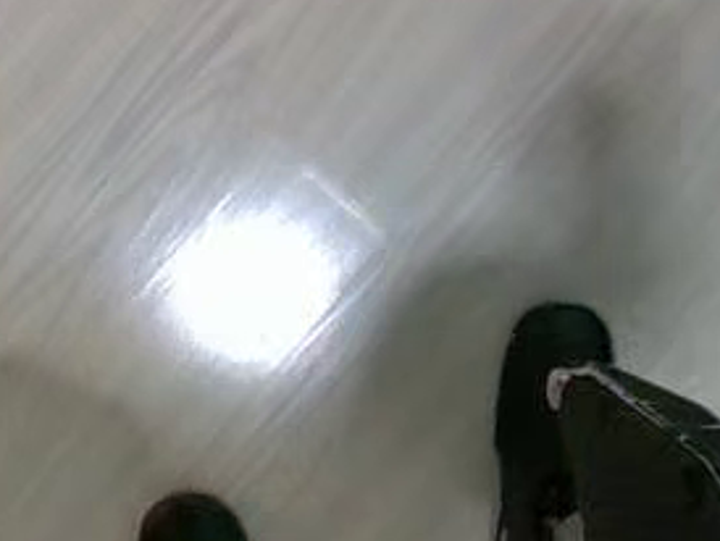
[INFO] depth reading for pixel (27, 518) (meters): 0.586
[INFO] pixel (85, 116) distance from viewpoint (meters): 0.586
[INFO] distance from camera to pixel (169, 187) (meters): 0.598
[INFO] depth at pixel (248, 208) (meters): 0.608
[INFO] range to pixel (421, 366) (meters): 0.629
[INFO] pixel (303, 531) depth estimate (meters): 0.620
